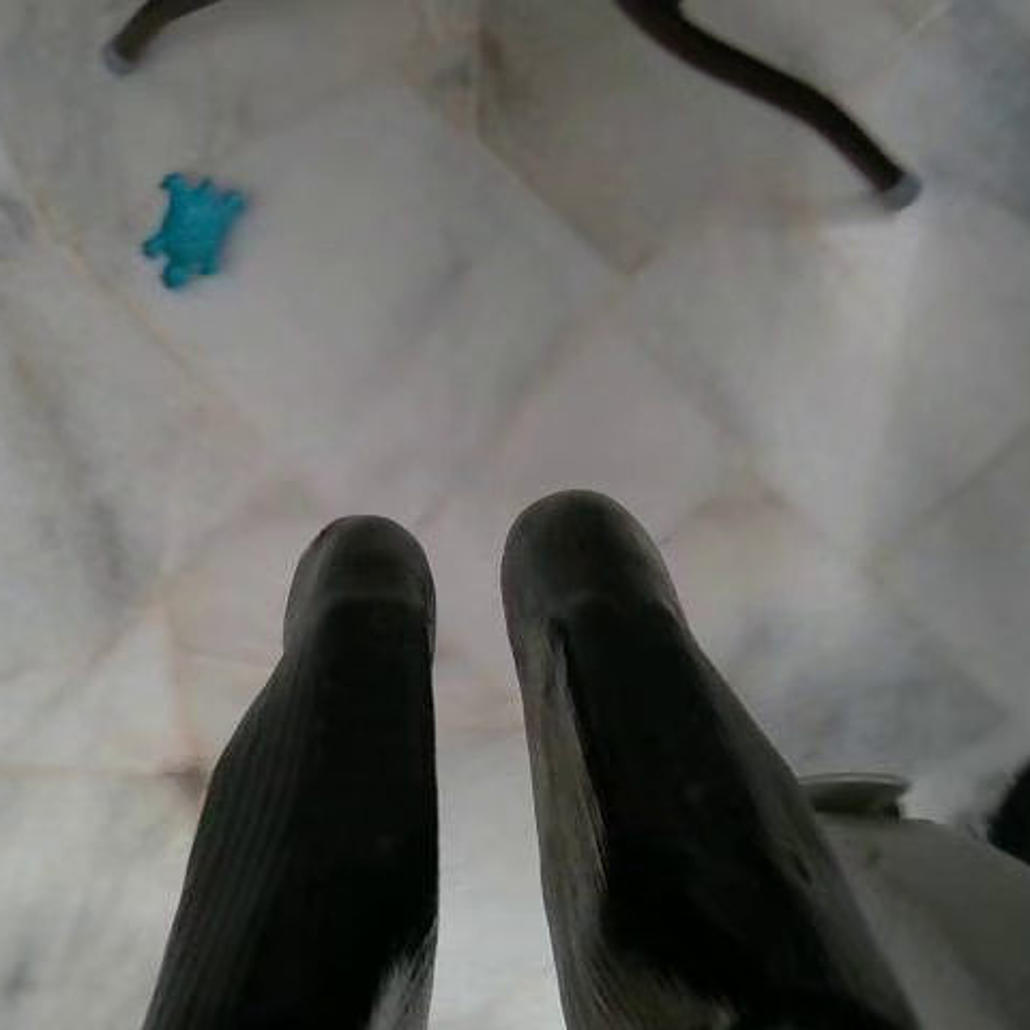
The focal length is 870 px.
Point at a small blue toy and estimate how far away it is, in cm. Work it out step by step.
Location: (192, 237)
Edges: (167, 285), (209, 181)
Size in pixels = √((209 - 167)² + (285 - 181)²) = 112 px
Actual size ≈ 8.9 cm
Distance = focal length · actual size / size in pixels = 870 · 8.9 / 112 = 69.1 cm
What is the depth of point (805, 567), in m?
0.64
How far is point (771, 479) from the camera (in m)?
0.65
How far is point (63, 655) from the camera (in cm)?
70.4
